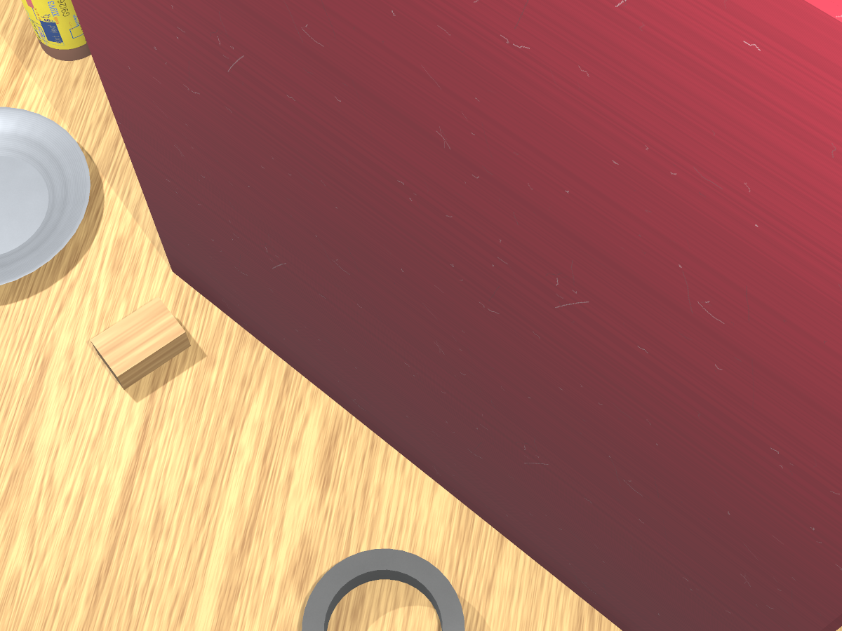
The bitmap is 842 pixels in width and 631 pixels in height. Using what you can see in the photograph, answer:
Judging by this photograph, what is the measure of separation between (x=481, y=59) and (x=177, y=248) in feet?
1.62

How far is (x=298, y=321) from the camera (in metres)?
0.83

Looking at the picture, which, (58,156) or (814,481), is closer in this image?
(814,481)

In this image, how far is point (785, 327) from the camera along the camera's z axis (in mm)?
440

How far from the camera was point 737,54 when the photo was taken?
0.36 metres

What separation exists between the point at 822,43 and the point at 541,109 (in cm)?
13.0

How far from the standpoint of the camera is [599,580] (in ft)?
2.60

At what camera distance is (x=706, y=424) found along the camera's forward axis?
536 millimetres

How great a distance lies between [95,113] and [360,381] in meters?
0.36

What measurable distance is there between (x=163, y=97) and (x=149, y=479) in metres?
0.30

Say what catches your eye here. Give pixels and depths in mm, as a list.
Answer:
- block (141, 343): 907 mm

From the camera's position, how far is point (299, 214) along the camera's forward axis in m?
0.69

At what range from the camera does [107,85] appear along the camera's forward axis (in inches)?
29.41

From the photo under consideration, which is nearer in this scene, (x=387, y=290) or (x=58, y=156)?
(x=387, y=290)

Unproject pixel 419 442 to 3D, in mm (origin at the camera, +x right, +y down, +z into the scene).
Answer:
(-1, 83, 841)

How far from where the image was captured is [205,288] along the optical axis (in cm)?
93.0

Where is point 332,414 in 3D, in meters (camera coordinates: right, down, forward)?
(-0.063, 0.071, 0.907)

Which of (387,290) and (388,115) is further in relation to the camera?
(387,290)
